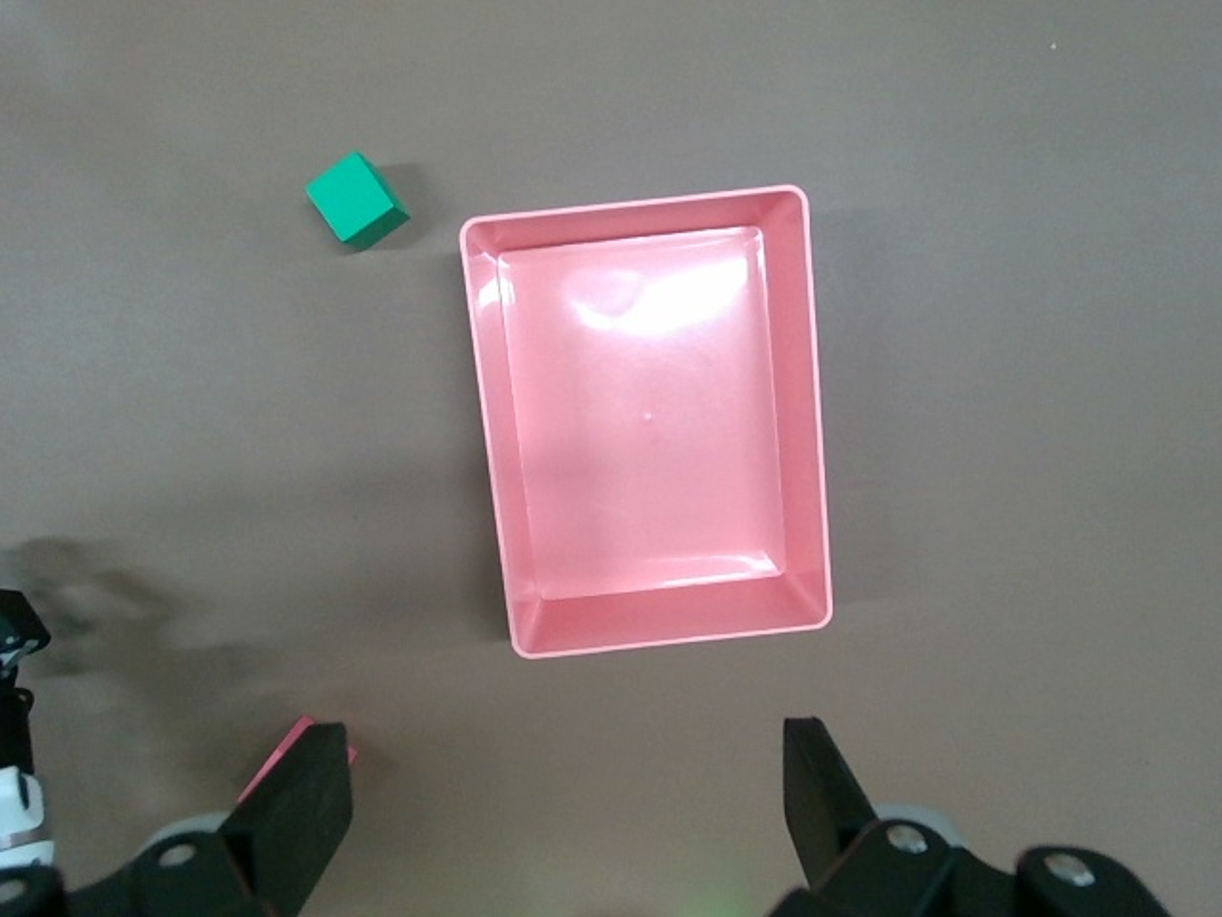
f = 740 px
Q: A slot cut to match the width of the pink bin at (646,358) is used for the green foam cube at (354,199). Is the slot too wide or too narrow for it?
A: Too wide.
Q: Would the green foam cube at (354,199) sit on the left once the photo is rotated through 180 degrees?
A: No.
